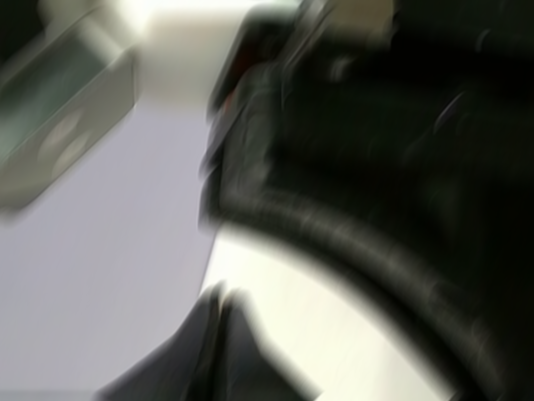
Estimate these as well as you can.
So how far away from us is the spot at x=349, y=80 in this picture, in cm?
8.8 centimetres.
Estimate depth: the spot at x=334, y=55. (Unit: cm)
7.9 centimetres.
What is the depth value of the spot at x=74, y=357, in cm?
61.5 centimetres.
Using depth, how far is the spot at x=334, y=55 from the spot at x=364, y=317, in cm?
54.8 centimetres.
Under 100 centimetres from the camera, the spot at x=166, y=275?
Yes.
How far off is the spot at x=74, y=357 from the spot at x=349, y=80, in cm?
60.6 centimetres.
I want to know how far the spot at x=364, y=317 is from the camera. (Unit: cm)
59.9 centimetres.
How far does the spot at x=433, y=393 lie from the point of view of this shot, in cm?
51.8 centimetres.
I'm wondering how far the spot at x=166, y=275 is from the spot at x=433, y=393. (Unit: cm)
36.4 centimetres.
